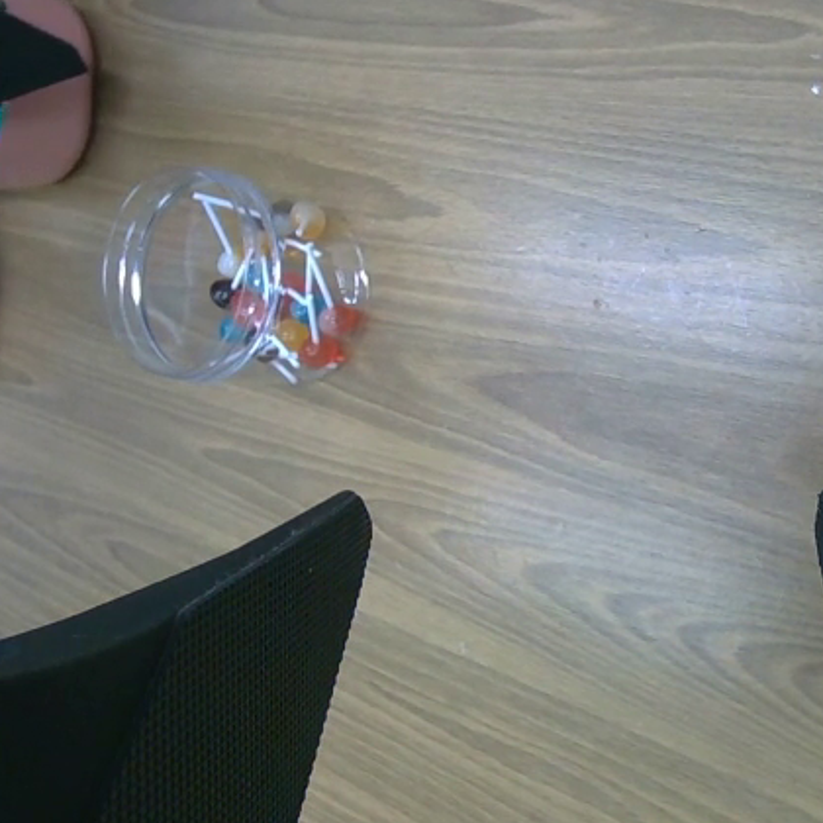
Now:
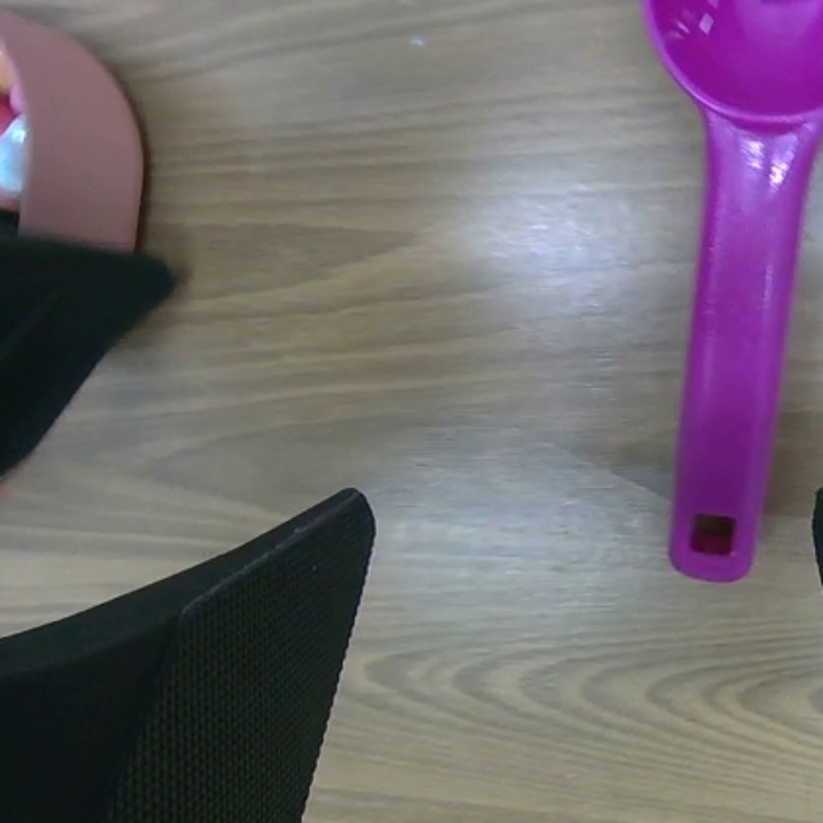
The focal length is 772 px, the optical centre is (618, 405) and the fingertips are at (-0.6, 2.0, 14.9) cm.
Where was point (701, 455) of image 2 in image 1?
out of view
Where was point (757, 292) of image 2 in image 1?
out of view
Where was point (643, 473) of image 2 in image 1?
out of view
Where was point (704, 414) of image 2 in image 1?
out of view
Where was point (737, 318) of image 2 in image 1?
out of view
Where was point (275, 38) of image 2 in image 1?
[691, 63]
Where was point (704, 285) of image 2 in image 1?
out of view
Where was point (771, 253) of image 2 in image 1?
out of view
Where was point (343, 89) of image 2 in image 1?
[740, 115]
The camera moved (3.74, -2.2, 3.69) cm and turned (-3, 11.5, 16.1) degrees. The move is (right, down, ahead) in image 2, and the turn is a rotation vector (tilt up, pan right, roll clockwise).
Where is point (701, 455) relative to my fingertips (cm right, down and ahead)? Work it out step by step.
Same point in image 1: out of view, so can't triangulate
Depth by eye ~ 18.5 cm
Right of the camera = (x - centre x) * depth / focal length = (701 - 618) * 18.5 / 772 = 2.0 cm
Down from the camera = (y - centre y) * depth / focal length = (455 - 405) * 18.5 / 772 = 1.2 cm
From the fingertips = (right, down, depth) - fingertips = (2.0, 1.2, 18.5) - (-0.6, 2.0, 14.9) = (2.6, -0.8, 3.6) cm
Between the fingers? no
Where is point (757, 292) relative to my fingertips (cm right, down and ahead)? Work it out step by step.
Same point in image 1: out of view, so can't triangulate
Depth by eye ~ 16.8 cm
Right of the camera = (x - centre x) * depth / focal length = (757 - 618) * 16.8 / 772 = 3.0 cm
Down from the camera = (y - centre y) * depth / focal length = (292 - 405) * 16.8 / 772 = -2.5 cm
From the fingertips = (right, down, depth) - fingertips = (3.0, -2.5, 16.8) - (-0.6, 2.0, 14.9) = (3.6, -4.5, 1.9) cm
Between the fingers? no
